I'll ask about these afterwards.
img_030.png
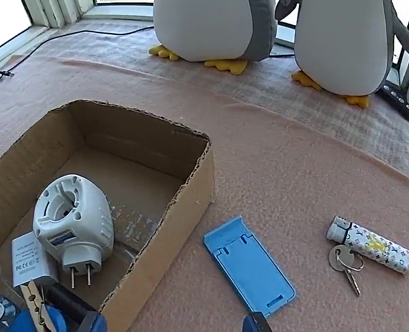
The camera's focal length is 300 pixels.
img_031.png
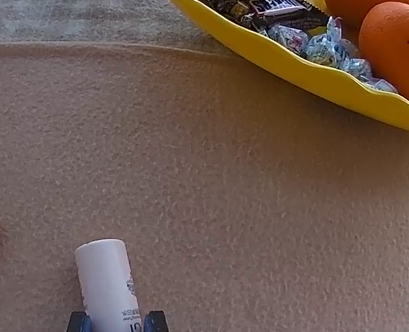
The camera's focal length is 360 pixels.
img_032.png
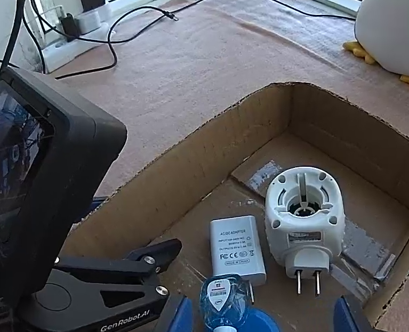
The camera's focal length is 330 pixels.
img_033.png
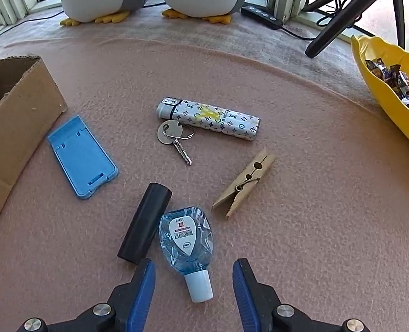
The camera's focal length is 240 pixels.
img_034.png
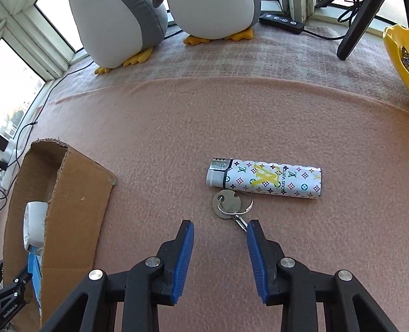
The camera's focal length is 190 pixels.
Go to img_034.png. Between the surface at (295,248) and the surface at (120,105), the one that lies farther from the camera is the surface at (120,105).
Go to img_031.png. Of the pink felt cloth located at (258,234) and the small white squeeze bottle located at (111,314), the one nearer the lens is the small white squeeze bottle.
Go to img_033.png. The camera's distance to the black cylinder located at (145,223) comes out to 13.6 cm.
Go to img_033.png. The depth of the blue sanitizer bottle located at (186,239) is 12.7 cm.
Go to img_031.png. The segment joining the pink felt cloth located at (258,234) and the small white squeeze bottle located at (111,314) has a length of 7.6 cm.
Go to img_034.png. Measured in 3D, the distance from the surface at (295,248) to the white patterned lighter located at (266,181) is 5.0 cm.
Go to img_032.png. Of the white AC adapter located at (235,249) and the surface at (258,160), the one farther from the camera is the surface at (258,160).
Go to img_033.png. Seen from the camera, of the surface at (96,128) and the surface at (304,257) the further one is the surface at (96,128).
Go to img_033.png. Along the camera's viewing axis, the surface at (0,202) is 14.4 cm out.
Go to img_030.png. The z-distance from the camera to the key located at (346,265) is 20.9 cm.
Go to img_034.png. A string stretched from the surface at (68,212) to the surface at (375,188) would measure 24.0 cm.
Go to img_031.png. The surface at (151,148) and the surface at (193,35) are 9.8 cm apart.
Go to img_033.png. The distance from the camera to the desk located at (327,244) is 14.2 cm.
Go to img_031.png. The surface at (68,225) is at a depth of 14.4 cm.
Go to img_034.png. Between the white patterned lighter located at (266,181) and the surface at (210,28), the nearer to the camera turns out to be the white patterned lighter located at (266,181).
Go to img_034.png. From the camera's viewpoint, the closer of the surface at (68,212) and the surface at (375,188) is the surface at (375,188).
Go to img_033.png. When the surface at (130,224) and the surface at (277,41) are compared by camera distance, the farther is the surface at (277,41).
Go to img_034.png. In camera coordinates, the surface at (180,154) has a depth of 16.9 cm.
